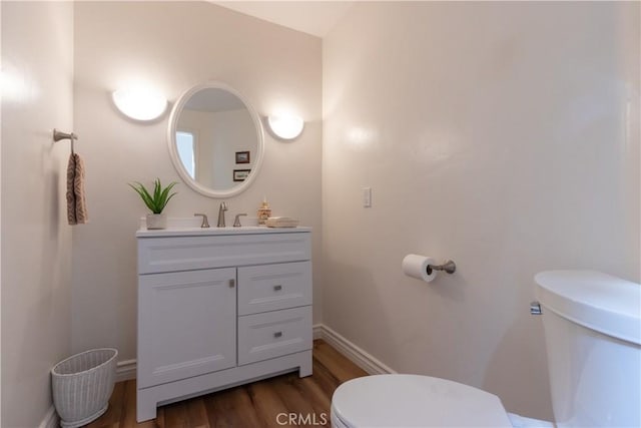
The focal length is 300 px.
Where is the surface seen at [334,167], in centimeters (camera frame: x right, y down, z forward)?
(10, -34, 216)

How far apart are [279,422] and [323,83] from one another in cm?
220

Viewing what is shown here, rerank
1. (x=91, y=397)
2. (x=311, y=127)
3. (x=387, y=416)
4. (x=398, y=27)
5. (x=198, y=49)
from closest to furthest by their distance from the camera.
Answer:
(x=387, y=416)
(x=91, y=397)
(x=398, y=27)
(x=198, y=49)
(x=311, y=127)

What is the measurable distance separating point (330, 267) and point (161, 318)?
1.17m

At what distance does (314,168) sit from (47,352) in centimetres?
178

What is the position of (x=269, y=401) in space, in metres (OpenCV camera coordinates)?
(-0.26, 0.95, 1.50)

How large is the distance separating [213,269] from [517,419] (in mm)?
1288

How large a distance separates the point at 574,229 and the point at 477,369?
65 centimetres

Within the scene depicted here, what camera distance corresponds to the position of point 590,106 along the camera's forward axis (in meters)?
0.85

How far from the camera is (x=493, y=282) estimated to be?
3.63ft

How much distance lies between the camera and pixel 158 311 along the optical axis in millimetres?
1364

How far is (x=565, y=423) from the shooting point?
62cm

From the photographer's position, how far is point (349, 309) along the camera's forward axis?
199 centimetres

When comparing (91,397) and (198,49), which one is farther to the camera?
(198,49)

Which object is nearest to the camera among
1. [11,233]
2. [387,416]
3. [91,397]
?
[387,416]

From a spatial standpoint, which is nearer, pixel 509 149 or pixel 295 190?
pixel 509 149

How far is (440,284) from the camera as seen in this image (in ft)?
4.35

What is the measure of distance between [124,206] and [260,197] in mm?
803

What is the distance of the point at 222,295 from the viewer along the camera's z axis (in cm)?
150

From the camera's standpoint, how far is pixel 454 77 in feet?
4.13

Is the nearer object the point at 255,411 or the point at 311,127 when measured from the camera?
the point at 255,411

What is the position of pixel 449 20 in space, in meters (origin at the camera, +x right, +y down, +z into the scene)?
(0.55, -0.83, 1.27)

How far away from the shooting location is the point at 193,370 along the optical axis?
4.73 feet
